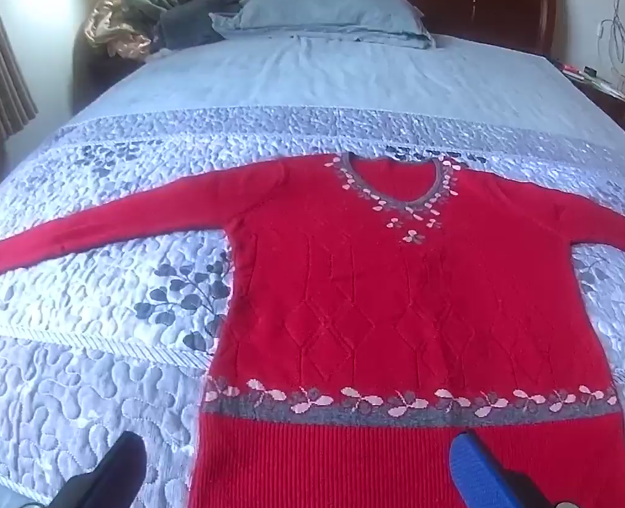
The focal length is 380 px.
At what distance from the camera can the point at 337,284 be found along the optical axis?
388 mm

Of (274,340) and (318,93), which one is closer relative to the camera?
(274,340)

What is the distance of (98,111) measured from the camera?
850 mm

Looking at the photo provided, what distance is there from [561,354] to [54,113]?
190.6 cm

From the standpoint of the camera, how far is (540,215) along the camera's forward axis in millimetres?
508

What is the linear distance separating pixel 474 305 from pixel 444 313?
1.62 inches

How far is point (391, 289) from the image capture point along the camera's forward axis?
38.4cm

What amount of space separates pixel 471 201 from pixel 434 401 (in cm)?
35.1

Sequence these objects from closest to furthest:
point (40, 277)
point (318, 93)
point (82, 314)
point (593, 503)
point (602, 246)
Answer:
1. point (593, 503)
2. point (82, 314)
3. point (40, 277)
4. point (602, 246)
5. point (318, 93)

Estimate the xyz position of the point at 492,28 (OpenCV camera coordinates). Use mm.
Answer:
(881, -1167, 1491)

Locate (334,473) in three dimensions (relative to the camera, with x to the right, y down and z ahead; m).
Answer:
(0.017, 0.156, 0.240)

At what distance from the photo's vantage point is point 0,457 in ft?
0.72

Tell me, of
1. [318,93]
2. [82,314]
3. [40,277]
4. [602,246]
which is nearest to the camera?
[82,314]

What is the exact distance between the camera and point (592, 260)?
43.1 centimetres

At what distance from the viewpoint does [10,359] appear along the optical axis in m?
0.29

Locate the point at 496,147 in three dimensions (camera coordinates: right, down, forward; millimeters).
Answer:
(371, -231, 689)

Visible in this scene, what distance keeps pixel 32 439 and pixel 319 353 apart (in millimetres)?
276

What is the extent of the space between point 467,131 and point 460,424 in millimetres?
656

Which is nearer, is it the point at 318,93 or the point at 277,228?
the point at 277,228

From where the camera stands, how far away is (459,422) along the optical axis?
26.9 cm

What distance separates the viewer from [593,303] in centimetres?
37.2

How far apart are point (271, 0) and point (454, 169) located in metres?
1.16

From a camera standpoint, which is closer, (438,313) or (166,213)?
(438,313)
